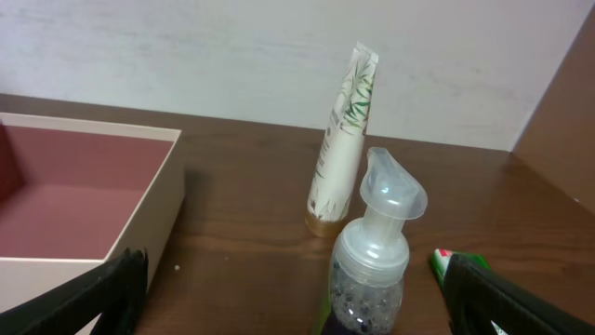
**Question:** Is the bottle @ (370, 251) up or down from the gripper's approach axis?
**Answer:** Down

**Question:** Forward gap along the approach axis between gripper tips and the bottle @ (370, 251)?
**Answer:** Roughly 6.0 cm

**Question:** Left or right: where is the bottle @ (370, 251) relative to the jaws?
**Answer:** Right

